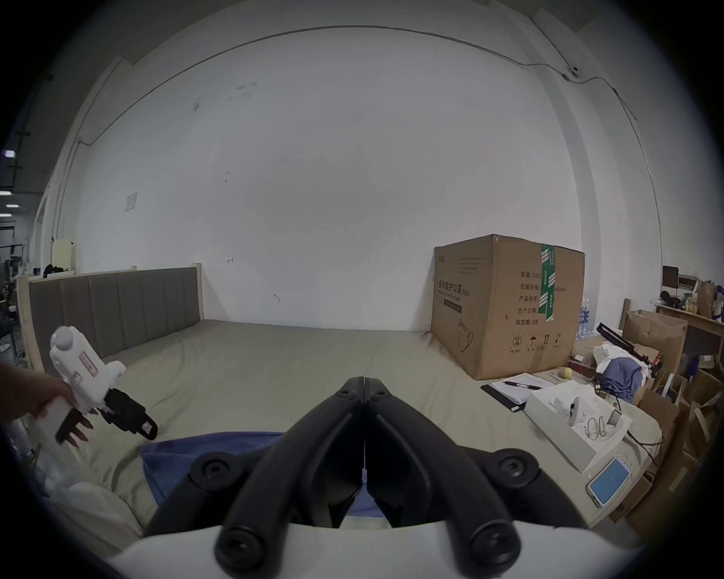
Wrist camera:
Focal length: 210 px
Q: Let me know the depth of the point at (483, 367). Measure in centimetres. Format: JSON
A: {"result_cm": 63.3}
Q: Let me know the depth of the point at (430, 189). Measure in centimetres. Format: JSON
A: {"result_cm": 114.9}
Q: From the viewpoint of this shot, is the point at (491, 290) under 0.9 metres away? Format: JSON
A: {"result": true}
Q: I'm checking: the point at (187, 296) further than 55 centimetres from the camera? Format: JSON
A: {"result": true}
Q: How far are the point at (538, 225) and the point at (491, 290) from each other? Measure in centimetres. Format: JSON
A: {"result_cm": 110.4}
